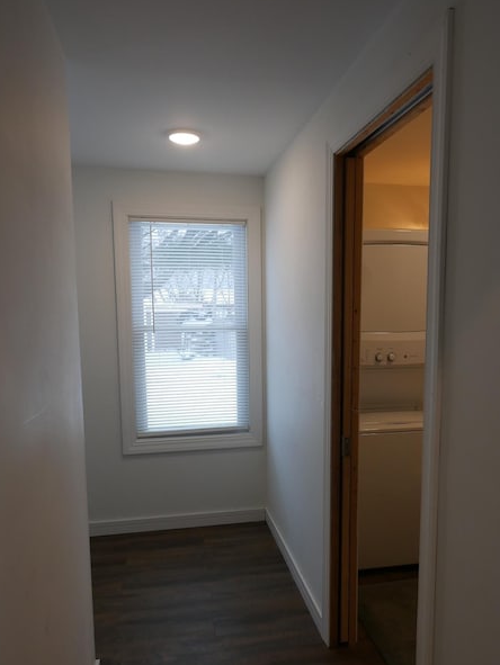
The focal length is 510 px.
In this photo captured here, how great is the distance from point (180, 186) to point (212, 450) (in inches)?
75.5

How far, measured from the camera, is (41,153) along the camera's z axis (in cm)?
157

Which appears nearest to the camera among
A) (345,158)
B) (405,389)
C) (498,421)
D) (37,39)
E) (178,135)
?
(498,421)

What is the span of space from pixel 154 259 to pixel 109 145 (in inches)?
32.6

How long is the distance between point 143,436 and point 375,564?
1.85 meters

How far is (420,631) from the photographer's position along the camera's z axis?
1.40 metres

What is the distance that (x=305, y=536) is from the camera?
2773mm

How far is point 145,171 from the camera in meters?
3.70

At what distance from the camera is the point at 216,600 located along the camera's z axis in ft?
9.18

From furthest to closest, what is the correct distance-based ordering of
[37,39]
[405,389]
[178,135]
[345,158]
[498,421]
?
[405,389] → [178,135] → [345,158] → [37,39] → [498,421]

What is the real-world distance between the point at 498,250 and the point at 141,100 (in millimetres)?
1900

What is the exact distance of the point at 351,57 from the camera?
2017 millimetres

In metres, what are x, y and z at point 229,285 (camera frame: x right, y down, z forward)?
(-0.14, -0.33, 3.82)

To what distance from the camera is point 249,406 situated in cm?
386

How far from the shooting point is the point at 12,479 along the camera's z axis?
43.4 inches

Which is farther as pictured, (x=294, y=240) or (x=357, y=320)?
(x=294, y=240)

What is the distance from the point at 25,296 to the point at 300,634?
2124 mm

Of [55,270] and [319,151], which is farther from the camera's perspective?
[319,151]

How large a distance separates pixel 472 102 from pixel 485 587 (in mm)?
1154

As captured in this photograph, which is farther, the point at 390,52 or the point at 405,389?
the point at 405,389

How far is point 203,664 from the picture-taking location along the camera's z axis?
2.27 m

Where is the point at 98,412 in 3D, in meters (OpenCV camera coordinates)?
(-1.06, 0.58, 3.69)

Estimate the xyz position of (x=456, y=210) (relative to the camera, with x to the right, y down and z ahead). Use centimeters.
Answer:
(53, -31, 129)
